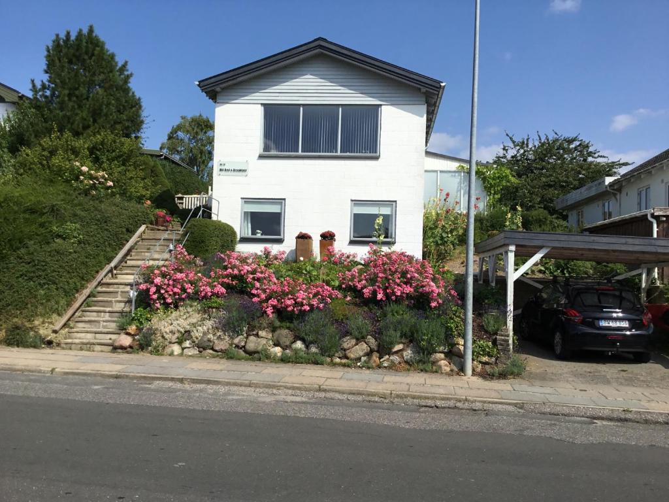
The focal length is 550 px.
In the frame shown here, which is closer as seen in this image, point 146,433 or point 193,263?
point 146,433

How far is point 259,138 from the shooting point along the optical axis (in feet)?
55.3

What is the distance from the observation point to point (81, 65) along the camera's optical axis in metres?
24.3

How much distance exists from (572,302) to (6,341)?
1217 centimetres

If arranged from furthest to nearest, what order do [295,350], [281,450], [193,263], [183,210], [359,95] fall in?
1. [183,210]
2. [359,95]
3. [193,263]
4. [295,350]
5. [281,450]

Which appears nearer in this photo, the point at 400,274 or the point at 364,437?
the point at 364,437

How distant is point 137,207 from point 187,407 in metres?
10.3

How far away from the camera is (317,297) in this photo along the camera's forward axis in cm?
1166

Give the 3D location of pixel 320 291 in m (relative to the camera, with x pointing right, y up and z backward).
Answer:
(-0.30, -0.88, -11.76)

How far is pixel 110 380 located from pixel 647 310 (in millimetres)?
11581

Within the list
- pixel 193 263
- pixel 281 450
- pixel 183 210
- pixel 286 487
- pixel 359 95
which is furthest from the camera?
pixel 183 210

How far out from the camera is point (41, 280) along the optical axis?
1258 cm

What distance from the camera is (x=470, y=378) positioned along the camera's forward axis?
10.1 m

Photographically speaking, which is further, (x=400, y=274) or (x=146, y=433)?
(x=400, y=274)

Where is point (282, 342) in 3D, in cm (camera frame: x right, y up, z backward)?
(-107, -188, -1127)

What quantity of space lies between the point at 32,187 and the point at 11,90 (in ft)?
51.6

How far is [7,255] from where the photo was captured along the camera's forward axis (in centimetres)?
1284

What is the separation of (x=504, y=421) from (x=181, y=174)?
25.0m

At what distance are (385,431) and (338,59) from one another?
12927 mm

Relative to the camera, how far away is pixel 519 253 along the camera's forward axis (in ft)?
44.2

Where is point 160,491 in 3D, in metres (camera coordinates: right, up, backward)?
(-1.40, -1.94, -4.39)

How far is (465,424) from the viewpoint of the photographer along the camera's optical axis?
7188 millimetres

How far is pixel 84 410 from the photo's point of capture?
7098 millimetres
